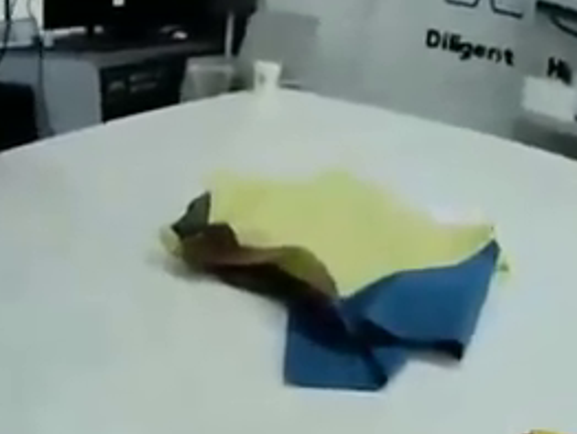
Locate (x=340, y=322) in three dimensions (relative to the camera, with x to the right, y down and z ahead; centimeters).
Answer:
(3.9, 7.7, 33.6)

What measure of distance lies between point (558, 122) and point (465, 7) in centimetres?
95.6

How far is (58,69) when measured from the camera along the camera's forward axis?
7.004 feet

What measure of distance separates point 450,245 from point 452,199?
0.668 feet

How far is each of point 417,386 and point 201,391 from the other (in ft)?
0.46

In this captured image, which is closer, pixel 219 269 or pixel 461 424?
pixel 461 424

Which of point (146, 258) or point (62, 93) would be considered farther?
point (62, 93)

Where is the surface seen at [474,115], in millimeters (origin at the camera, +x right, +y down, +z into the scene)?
(1096, -586, 2530)

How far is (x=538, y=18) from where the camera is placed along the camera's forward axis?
2.19 meters

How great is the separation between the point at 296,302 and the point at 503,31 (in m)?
2.56

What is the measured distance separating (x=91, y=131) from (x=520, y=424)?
2.425 feet

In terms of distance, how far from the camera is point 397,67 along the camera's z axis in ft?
8.70

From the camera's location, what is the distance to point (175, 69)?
2.46 metres

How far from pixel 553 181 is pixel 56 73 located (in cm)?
230.6

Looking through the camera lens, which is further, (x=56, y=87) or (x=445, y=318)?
(x=56, y=87)

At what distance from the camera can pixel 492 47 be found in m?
2.37

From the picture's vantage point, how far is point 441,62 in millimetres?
2531

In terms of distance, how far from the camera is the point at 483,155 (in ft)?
2.79

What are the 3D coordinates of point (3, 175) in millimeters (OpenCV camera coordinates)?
(-375, -57, 532)

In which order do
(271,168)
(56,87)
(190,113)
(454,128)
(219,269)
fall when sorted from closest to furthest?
1. (219,269)
2. (271,168)
3. (190,113)
4. (454,128)
5. (56,87)

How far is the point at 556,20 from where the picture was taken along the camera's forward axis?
7.012ft

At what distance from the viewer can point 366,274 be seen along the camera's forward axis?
0.39m

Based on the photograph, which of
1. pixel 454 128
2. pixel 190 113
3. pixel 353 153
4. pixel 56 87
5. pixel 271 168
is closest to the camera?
pixel 271 168
